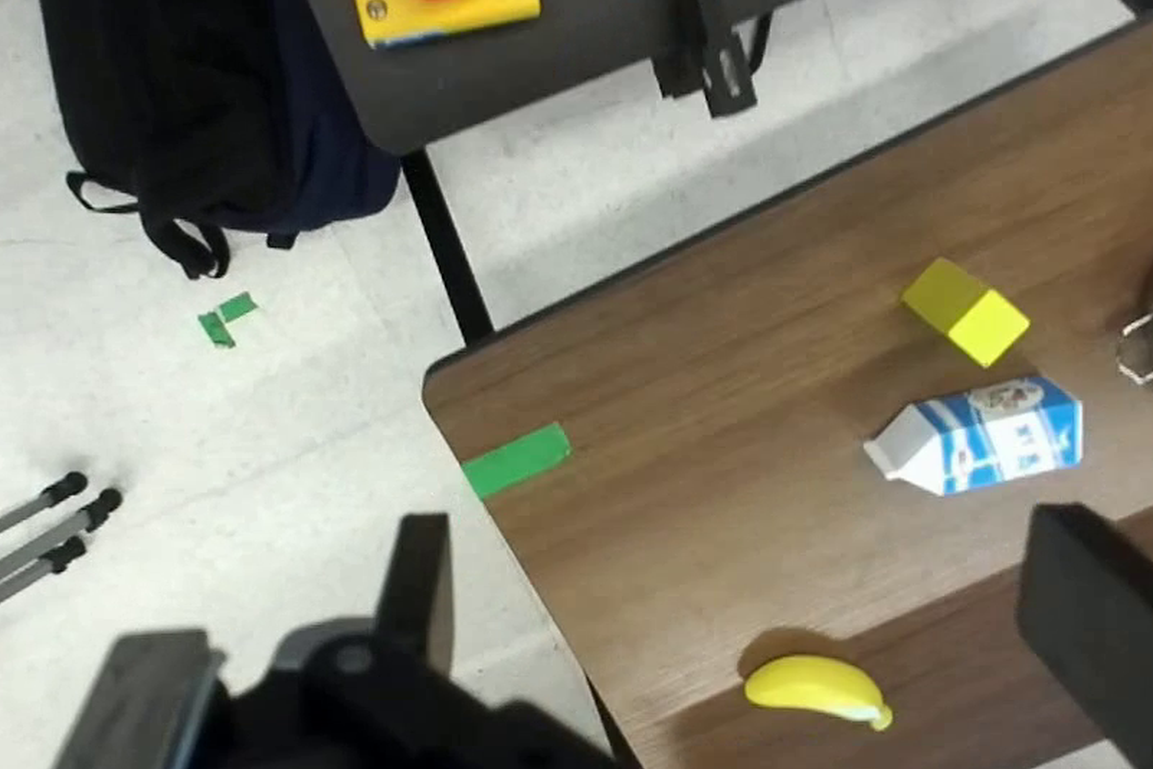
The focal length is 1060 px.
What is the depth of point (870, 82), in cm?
117.2
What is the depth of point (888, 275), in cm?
55.6
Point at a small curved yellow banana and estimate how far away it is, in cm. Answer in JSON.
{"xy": [805, 681], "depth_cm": 67.1}
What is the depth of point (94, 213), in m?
1.235
